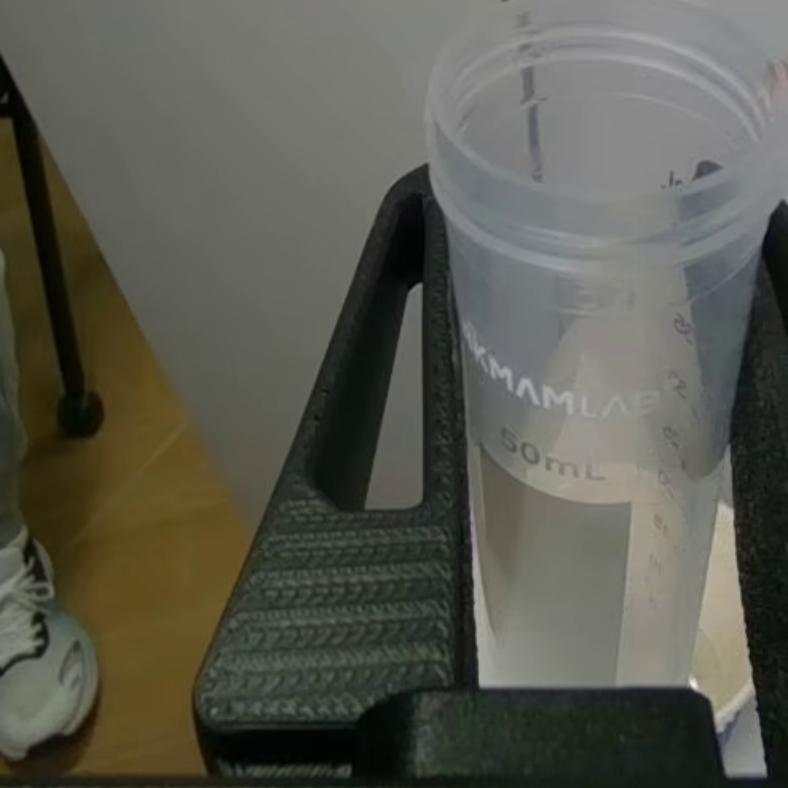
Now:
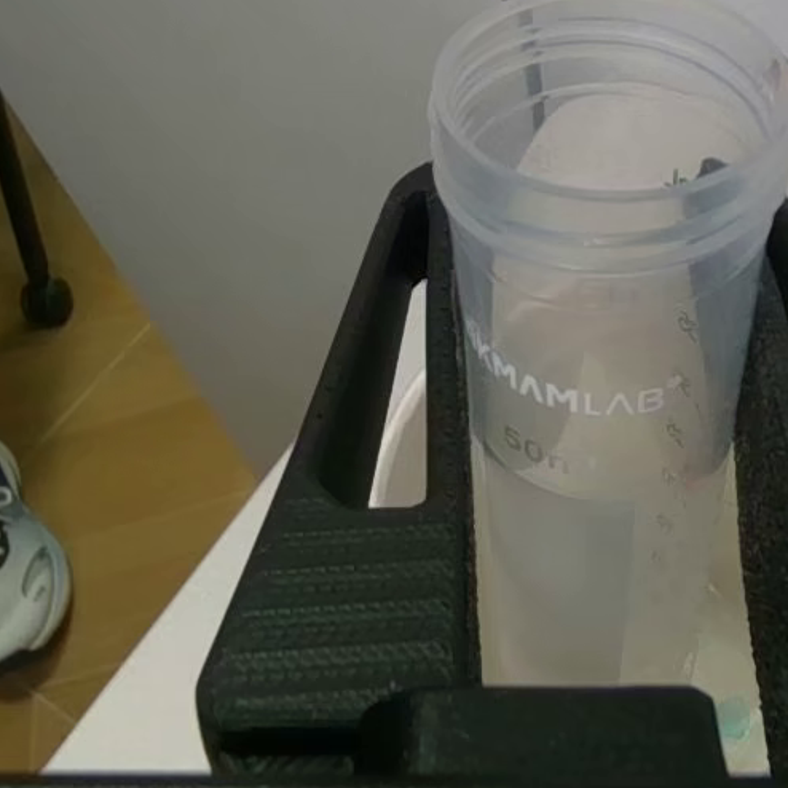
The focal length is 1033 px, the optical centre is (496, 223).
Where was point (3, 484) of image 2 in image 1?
[45, 580]
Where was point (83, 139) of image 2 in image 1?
[168, 289]
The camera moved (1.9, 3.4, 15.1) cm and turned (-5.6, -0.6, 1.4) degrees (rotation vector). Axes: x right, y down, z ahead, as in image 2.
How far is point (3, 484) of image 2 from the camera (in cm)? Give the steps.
Match in image 1: (45, 580)
Lens distortion: small
Corrected for the turn = (45, 580) rotated by (5.6, 0.6, -1.4) degrees = (78, 479)
Disparity in x = 78 - 3 = 75 px
Pixels from centre = 78 - 496 = -418 px
Depth = (focal length · move right - pixels from centre · move ahead) / disparity = (1033 · 1.9 - (-418) · 15.1) / 75 = (1962.7 - (-6311.8)) / 75 = 8274.5 / 75 = 110.3 cm
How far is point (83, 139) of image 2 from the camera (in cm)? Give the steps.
Match in image 1: (168, 289)
Lens distortion: small
Corrected for the turn = (168, 289) rotated by (5.6, 0.6, -1.4) degrees = (181, 196)
Disparity in x = 181 - 83 = 98 px
Pixels from centre = 181 - 496 = -315 px
Depth = (focal length · move right - pixels from centre · move ahead) / disparity = (1033 · 1.9 - (-315) · 15.1) / 98 = (1962.7 - (-4756.5)) / 98 = 6719.2 / 98 = 68.6 cm
